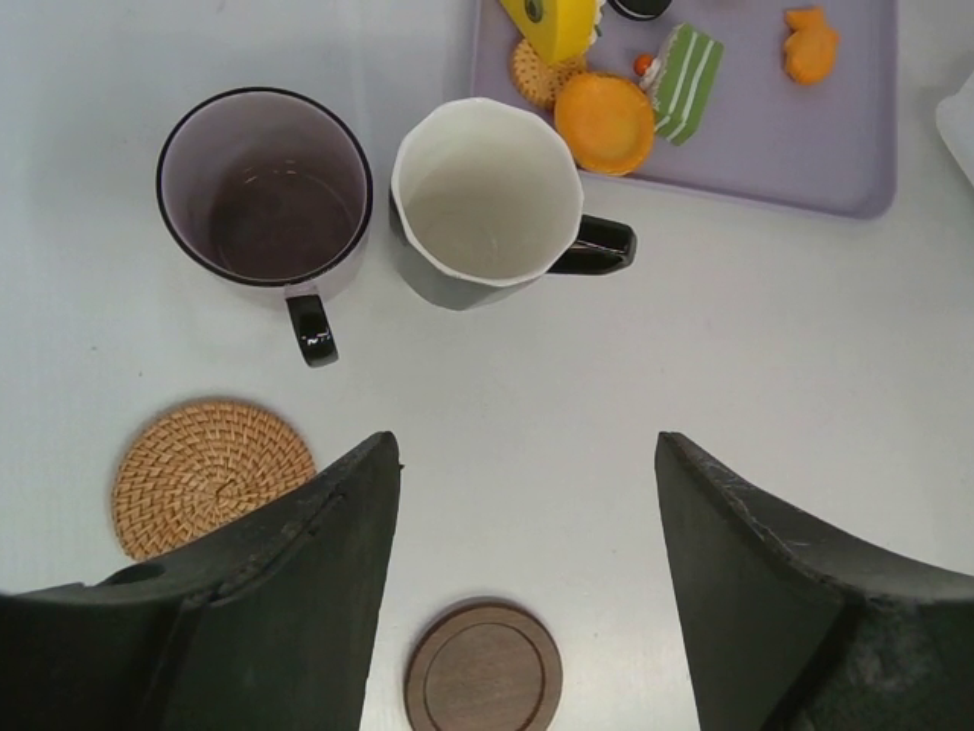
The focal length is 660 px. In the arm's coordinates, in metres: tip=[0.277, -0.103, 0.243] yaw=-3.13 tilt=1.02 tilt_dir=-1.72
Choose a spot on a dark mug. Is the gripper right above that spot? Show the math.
Dark mug: at (492, 224)
Going straight down, the gripper lands at: (427, 446)
Offset right in the image: about 0.030 m
Offset up in the image: about 0.123 m
Image right, in the arm's axes = (cos(yaw), sin(yaw)) = (cos(-3.13), sin(-3.13)) = (-1.000, -0.012)
Image up, in the arm's axes = (-sin(yaw), cos(yaw)) = (0.012, -1.000)
Move = offset right * image right + offset up * image up = 0.030 * (-1.000, -0.012) + 0.123 * (0.012, -1.000) = (-0.029, -0.123) m
New position = tip + move = (0.277, -0.103) + (-0.029, -0.123) = (0.248, -0.226) m
Distance to move = sqrt((-0.029)^2 + (-0.123)^2) = 0.126 m
Lined up (within 0.02 m)? 0.126 >= 0.02, so no
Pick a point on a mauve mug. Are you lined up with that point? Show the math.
Mauve mug: at (264, 168)
Going straight down, the gripper lands at: (427, 446)
Offset right in the image: about -0.091 m
Offset up in the image: about 0.147 m
Image right, in the arm's axes = (cos(yaw), sin(yaw)) = (cos(-3.13), sin(-3.13)) = (-1.000, -0.012)
Image up, in the arm's axes = (-sin(yaw), cos(yaw)) = (0.012, -1.000)
Move = offset right * image right + offset up * image up = -0.091 * (-1.000, -0.012) + 0.147 * (0.012, -1.000) = (0.093, -0.146) m
New position = tip + move = (0.277, -0.103) + (0.093, -0.146) = (0.370, -0.249) m
Distance to move = sqrt(0.093^2 + (-0.146)^2) = 0.173 m
Lined up (within 0.02 m)? 0.173 >= 0.02, so no
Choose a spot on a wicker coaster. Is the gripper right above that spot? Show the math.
Wicker coaster: at (219, 457)
Going straight down, the gripper lands at: (427, 446)
Offset right in the image: about -0.109 m
Offset up in the image: about -0.006 m
Image right, in the arm's axes = (cos(yaw), sin(yaw)) = (cos(-3.13), sin(-3.13)) = (-1.000, -0.012)
Image up, in the arm's axes = (-sin(yaw), cos(yaw)) = (0.012, -1.000)
Move = offset right * image right + offset up * image up = -0.109 * (-1.000, -0.012) + (-0.006) * (0.012, -1.000) = (0.109, 0.007) m
New position = tip + move = (0.277, -0.103) + (0.109, 0.007) = (0.386, -0.096) m
Distance to move = sqrt(0.109^2 + 0.007^2) = 0.109 m
Lined up (within 0.02 m)? 0.109 >= 0.02, so no
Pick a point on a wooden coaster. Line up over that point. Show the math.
Wooden coaster: at (484, 676)
Going straight down, the gripper lands at: (427, 446)
Offset right in the image: about 0.034 m
Offset up in the image: about -0.129 m
Image right, in the arm's axes = (cos(yaw), sin(yaw)) = (cos(-3.13), sin(-3.13)) = (-1.000, -0.012)
Image up, in the arm's axes = (-sin(yaw), cos(yaw)) = (0.012, -1.000)
Move = offset right * image right + offset up * image up = 0.034 * (-1.000, -0.012) + (-0.129) * (0.012, -1.000) = (-0.036, 0.129) m
New position = tip + move = (0.277, -0.103) + (-0.036, 0.129) = (0.241, 0.026) m
Distance to move = sqrt((-0.036)^2 + 0.129^2) = 0.134 m
Lined up already (within 0.02 m)? 0.134 >= 0.02, so no
